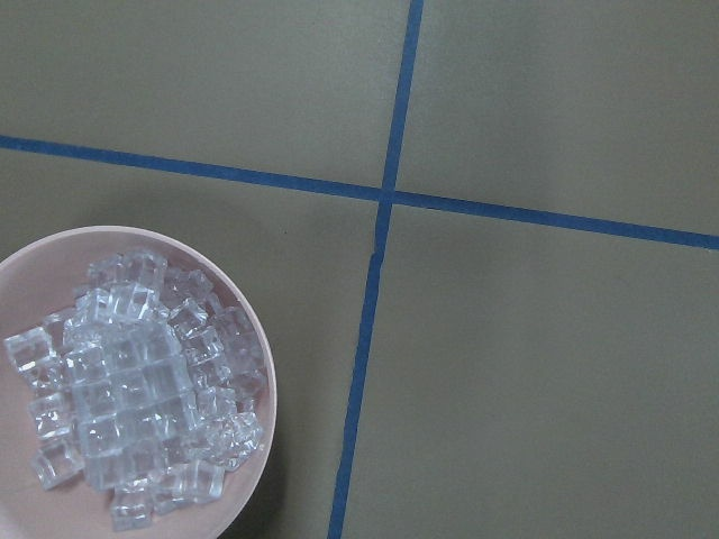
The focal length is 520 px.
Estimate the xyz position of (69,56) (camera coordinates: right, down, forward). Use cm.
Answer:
(-23.2, -16.8, 41.2)

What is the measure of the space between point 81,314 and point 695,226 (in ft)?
1.439

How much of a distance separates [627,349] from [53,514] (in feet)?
1.346

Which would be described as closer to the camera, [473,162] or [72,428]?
[72,428]

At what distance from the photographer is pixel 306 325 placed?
1.287 feet

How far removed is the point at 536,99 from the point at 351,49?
148 millimetres

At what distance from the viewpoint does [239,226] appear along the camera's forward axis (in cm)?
39.9

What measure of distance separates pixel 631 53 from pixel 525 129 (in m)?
0.101

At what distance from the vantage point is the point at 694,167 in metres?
0.390

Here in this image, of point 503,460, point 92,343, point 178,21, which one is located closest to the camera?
point 92,343

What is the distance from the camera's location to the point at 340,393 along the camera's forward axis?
1.274ft

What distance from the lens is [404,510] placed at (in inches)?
15.01

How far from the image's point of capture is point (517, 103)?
0.397 meters

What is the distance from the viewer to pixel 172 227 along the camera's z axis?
1.313ft

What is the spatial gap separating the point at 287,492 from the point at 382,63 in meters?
0.333

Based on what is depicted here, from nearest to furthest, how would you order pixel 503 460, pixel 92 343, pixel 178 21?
pixel 92 343
pixel 503 460
pixel 178 21

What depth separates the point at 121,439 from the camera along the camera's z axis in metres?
0.331

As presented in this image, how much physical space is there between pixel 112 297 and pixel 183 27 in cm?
22.3

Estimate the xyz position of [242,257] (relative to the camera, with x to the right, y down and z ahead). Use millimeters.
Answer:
(-91, -8, 397)

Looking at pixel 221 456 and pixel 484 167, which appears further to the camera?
pixel 484 167

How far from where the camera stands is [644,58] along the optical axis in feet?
1.299

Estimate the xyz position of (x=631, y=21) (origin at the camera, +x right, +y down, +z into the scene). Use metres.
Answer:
(0.208, -0.189, 0.398)
